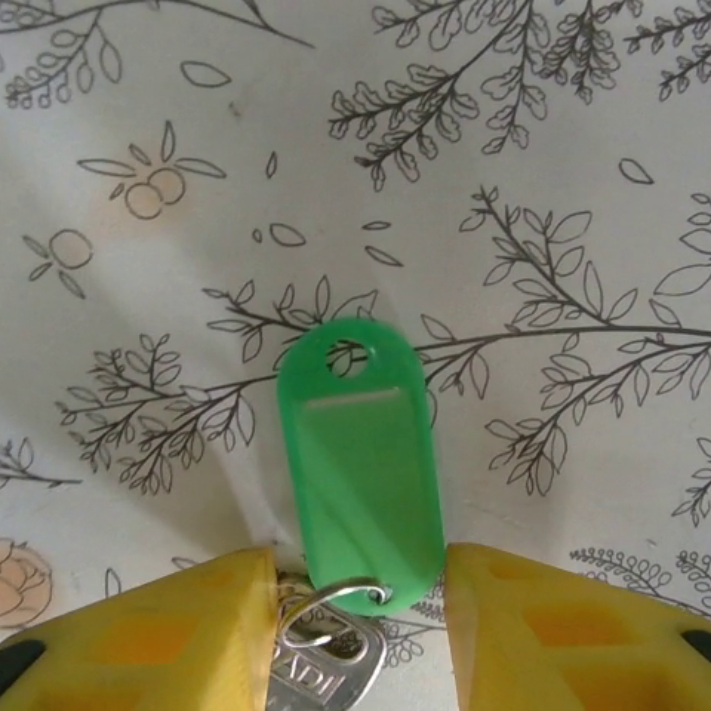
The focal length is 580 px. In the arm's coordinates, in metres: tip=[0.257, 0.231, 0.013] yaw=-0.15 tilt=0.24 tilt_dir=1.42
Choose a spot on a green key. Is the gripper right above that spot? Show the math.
Green key: at (357, 459)
Spot straight below the gripper: (361, 575)
Error right in the picture ≈ 0.000 m
Error up in the picture ≈ 0.020 m
Picture right, in the arm's axes = (cos(yaw), sin(yaw)) = (cos(-0.15), sin(-0.15)) = (0.989, -0.149)
Picture up, in the arm's axes = (-sin(yaw), cos(yaw)) = (0.149, 0.989)
Move = error right · picture right + error up · picture up = 0.000 · (0.989, -0.149) + 0.020 · (0.149, 0.989) = (0.003, 0.020) m
New position = tip + move = (0.257, 0.231) + (0.003, 0.020) = (0.260, 0.251) m
Distance to move = √(0.003² + 0.020²) = 0.02022 m
Lined up (within 0.02 m)? 0.02022 ≥ 0.02, so no
